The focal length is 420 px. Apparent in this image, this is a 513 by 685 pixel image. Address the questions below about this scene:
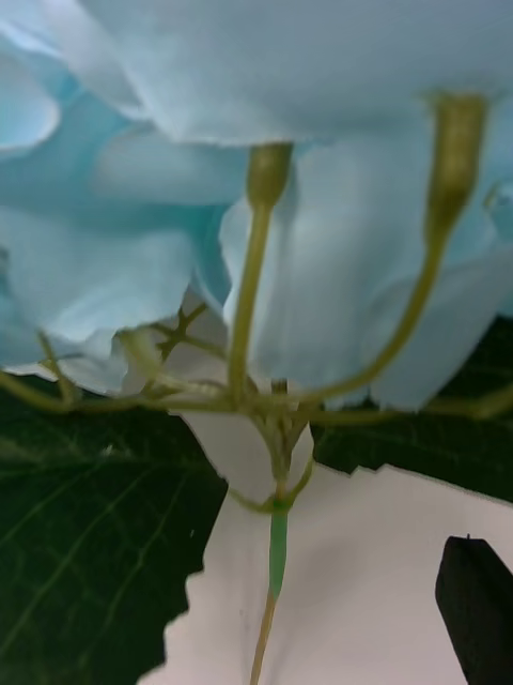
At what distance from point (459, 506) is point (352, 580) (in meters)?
0.045

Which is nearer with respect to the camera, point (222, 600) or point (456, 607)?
point (456, 607)

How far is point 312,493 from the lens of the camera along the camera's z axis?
0.137 metres

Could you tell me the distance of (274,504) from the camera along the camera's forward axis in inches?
5.48

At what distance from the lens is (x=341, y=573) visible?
14.4cm

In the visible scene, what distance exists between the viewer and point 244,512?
14.0 cm

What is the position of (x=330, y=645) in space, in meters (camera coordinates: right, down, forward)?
(0.028, 0.112, 0.152)

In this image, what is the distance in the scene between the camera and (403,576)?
144mm

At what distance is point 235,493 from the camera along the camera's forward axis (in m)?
0.130

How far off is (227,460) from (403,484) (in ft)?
0.189

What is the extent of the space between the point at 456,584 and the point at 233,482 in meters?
0.070

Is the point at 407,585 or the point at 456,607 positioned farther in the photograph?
the point at 407,585

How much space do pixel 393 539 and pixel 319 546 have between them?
2.5 cm

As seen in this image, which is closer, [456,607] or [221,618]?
[456,607]

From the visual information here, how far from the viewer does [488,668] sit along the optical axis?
7.8cm

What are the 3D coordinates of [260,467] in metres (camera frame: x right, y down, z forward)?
(0.002, 0.040, 0.136)

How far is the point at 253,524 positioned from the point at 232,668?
0.211 feet

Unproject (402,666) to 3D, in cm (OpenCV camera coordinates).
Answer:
(5.5, 12.0, 15.3)

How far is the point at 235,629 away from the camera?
152 mm

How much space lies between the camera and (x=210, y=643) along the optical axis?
155 mm
